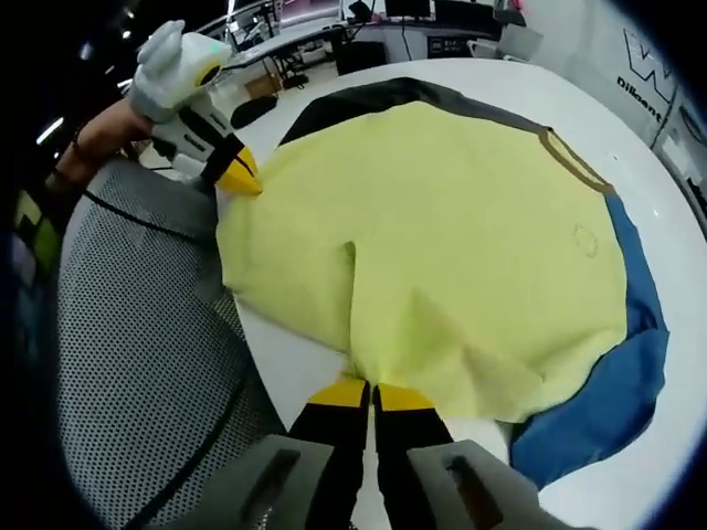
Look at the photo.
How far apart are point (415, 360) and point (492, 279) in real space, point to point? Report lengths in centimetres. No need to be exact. ~8 centimetres
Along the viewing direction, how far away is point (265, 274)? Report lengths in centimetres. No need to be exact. ~16 centimetres
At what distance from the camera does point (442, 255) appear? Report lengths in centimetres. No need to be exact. ~16 centimetres
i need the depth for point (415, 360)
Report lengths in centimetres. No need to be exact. ~12 centimetres
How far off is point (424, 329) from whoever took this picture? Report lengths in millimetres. ~132 millimetres
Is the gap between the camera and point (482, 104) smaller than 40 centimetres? yes
